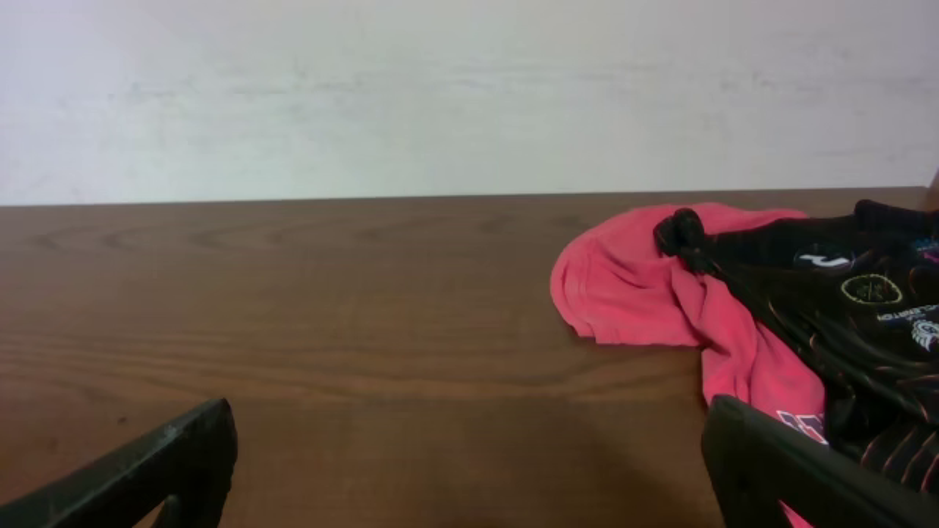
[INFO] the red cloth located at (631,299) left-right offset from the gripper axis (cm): right 13.7
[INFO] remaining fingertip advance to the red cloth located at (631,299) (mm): 276
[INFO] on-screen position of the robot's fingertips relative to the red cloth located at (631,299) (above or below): below
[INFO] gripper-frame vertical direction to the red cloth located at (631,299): down
